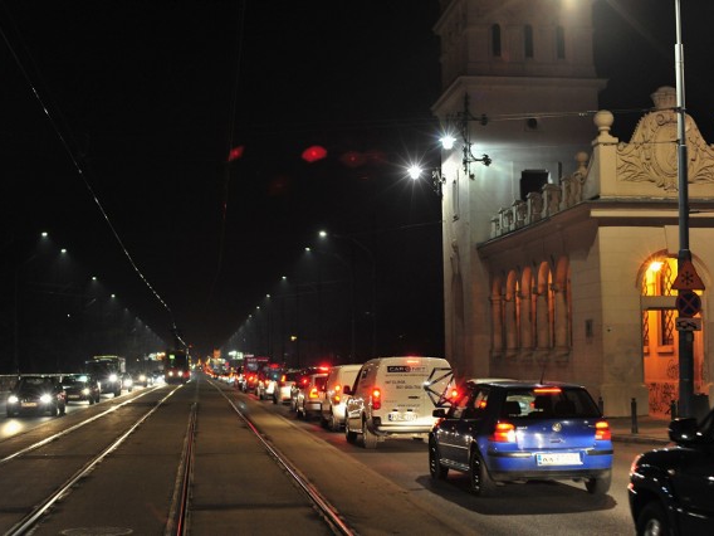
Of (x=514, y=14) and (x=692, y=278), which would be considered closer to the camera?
(x=692, y=278)

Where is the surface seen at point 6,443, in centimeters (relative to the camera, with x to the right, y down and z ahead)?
(-812, 407, 2496)

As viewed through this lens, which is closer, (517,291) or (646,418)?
(646,418)

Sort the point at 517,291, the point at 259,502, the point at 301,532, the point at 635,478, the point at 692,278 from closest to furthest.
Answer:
the point at 635,478, the point at 301,532, the point at 259,502, the point at 692,278, the point at 517,291

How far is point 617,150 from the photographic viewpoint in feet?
103

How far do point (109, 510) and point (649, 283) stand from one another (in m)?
23.0

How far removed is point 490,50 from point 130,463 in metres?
30.9

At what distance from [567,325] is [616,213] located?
5.65 meters

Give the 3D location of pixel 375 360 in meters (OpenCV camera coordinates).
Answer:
(0.39, 1.99, 23.27)

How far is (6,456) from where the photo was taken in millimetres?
21265

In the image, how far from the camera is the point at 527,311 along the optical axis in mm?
40342

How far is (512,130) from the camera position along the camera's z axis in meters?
45.8

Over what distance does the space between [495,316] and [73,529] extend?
3368 cm

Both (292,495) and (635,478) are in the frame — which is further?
(292,495)

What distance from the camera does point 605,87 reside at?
153ft

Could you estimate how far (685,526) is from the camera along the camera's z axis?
7890 millimetres

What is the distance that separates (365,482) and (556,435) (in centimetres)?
352

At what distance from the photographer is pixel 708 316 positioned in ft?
104

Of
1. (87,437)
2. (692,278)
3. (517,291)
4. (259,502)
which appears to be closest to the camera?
(259,502)

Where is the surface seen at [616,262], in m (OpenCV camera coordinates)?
(7.52, -0.16, 31.35)

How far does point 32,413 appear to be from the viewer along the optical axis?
39.0m

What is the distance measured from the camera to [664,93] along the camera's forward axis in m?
32.3

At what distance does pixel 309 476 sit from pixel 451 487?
2.60 metres
